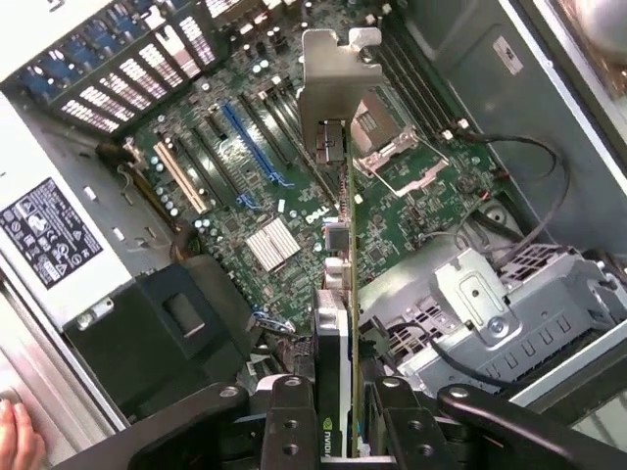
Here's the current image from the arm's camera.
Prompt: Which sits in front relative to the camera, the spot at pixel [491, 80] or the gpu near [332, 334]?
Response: the gpu near [332, 334]

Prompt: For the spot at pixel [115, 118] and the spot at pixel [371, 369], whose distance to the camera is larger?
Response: the spot at pixel [115, 118]

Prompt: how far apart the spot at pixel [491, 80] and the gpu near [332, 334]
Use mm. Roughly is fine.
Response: about 313 mm

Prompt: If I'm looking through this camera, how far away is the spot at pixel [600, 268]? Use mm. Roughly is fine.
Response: about 283 mm

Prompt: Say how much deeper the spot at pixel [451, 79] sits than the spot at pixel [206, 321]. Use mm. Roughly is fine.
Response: about 103 mm

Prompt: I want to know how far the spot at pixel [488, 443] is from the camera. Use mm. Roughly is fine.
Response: about 93 mm

